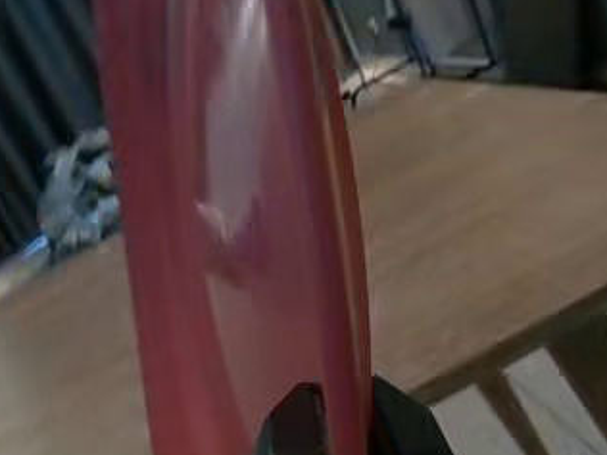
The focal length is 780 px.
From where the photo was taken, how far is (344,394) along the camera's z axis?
0.08 m

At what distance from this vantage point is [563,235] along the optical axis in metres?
0.46

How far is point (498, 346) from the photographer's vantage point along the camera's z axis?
0.39 m

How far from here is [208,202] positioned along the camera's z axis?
0.553 feet

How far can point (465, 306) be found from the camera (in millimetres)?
432

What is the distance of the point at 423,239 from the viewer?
539 millimetres

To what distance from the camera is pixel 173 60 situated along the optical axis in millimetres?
174
